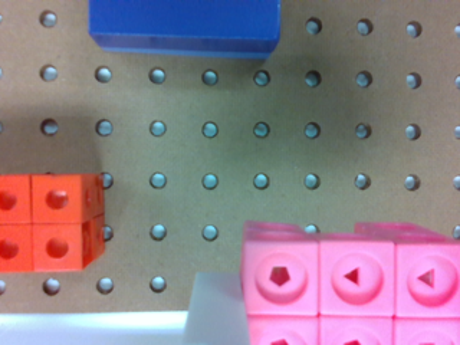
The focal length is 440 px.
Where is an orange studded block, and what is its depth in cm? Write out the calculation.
Pixel: (15, 186)
Opposite edges: (15, 176), (15, 223)
Size in the image = 223 − 176 = 47 px
True size ≈ 1.9 cm
Depth = focal length × true size ÷ size in the image = 440 × 1.9 ÷ 47 = 17.8 cm
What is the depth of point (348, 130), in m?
0.22
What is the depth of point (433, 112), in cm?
22.3
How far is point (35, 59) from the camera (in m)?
0.21
